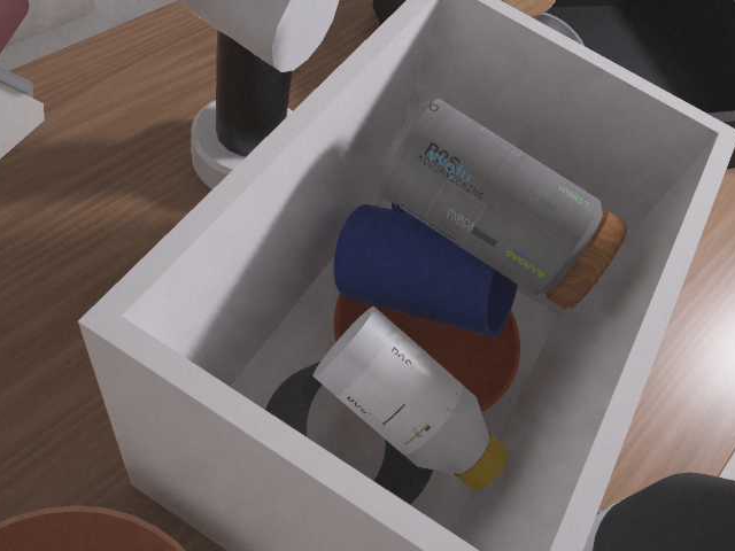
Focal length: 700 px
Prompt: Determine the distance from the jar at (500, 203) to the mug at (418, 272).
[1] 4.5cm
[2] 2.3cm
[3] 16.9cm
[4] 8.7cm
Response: 4

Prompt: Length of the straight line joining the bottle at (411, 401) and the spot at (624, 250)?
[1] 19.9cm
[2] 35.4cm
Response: 1

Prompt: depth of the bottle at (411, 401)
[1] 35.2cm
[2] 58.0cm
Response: 1

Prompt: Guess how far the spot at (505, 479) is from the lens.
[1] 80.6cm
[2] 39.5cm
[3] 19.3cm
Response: 2

